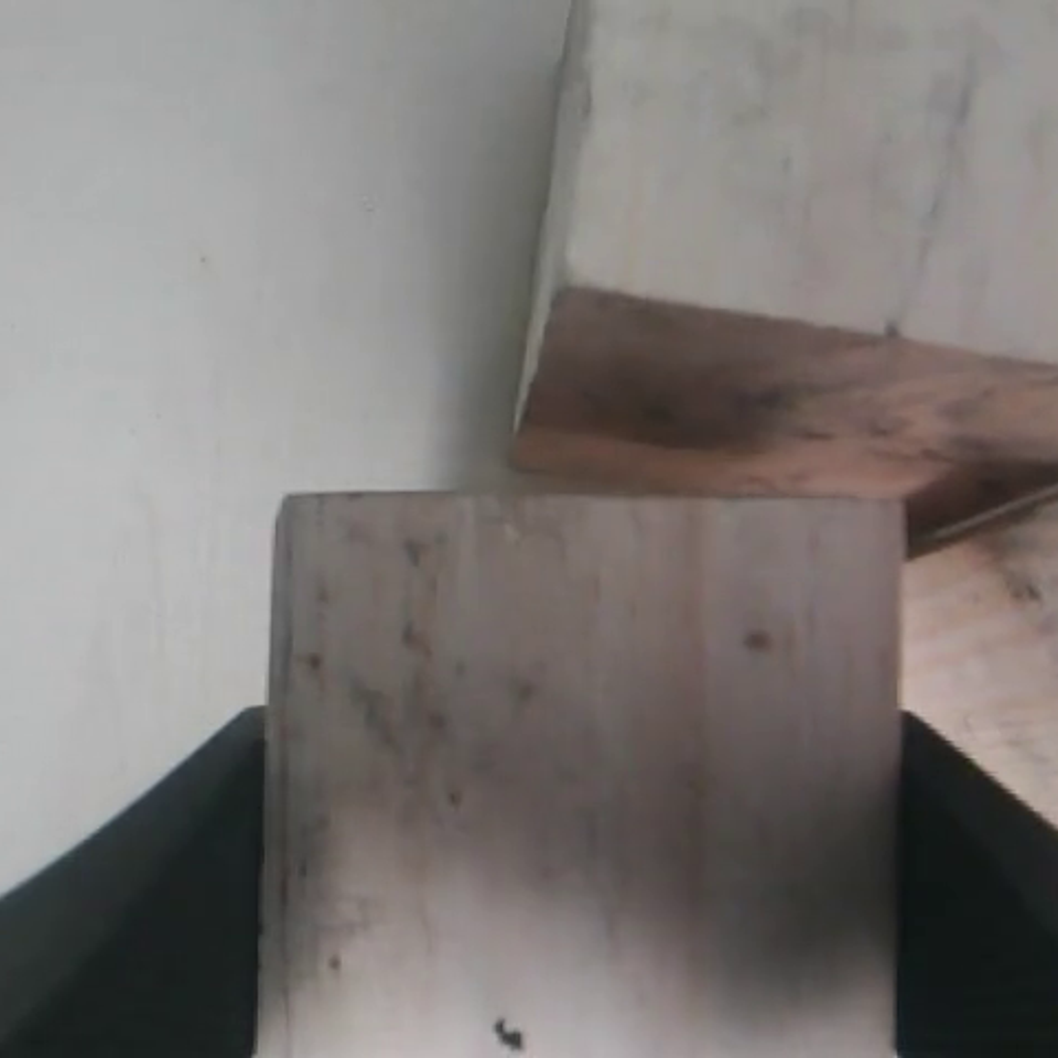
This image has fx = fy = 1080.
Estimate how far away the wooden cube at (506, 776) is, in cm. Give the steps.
Real size ≈ 5.6 cm
Opposite edges: (267, 773), (895, 783)
Apparent size = √((895 − 267)² + (783 − 773)²) = 628 px
Depth = focal length × real size ÷ apparent size = 1080 × 5.6 ÷ 628 = 9.6 cm
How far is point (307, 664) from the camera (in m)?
0.096
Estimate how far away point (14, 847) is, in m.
0.168
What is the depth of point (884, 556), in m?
0.099
